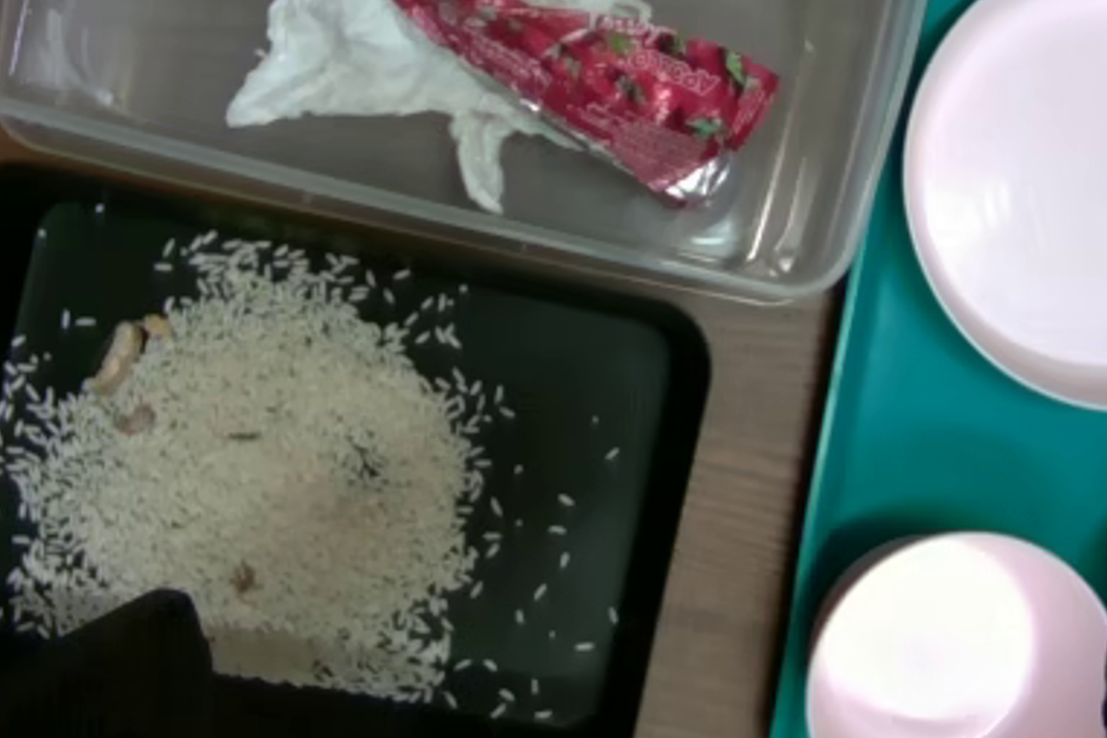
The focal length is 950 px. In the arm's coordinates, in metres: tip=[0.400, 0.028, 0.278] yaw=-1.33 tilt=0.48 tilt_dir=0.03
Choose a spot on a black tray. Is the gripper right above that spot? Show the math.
Black tray: pixel (597, 355)
Going straight down, the gripper lands at: (584, 405)
Error right in the image: about 0.005 m
Error up in the image: about 0.019 m
Image right, in the arm's axes = (cos(yaw), sin(yaw)) = (cos(-1.33), sin(-1.33)) = (0.238, -0.971)
Image up, in the arm's axes = (-sin(yaw), cos(yaw)) = (0.971, 0.238)
Move = error right * image right + error up * image up = 0.005 * (0.238, -0.971) + 0.019 * (0.971, 0.238) = (0.020, 0.000) m
New position = tip + move = (0.400, 0.028) + (0.020, 0.000) = (0.420, 0.028) m
Length of the move = sqrt(0.020^2 + 0.000^2) = 0.02000 m
Lined up (within 0.02 m)? 0.02000 >= 0.02, so no
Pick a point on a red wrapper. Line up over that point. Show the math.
Red wrapper: pixel (655, 94)
Going straight down, the gripper lands at: (584, 405)
Error right in the image: about 0.023 m
Error up in the image: about 0.115 m
Image right, in the arm's axes = (cos(yaw), sin(yaw)) = (cos(-1.33), sin(-1.33)) = (0.238, -0.971)
Image up, in the arm's axes = (-sin(yaw), cos(yaw)) = (0.971, 0.238)
Move = error right * image right + error up * image up = 0.023 * (0.238, -0.971) + 0.115 * (0.971, 0.238) = (0.117, 0.005) m
New position = tip + move = (0.400, 0.028) + (0.117, 0.005) = (0.517, 0.033) m
Length of the move = sqrt(0.117^2 + 0.005^2) = 0.117 m
Lined up before moving (within 0.02 m)? 0.117 >= 0.02, so no
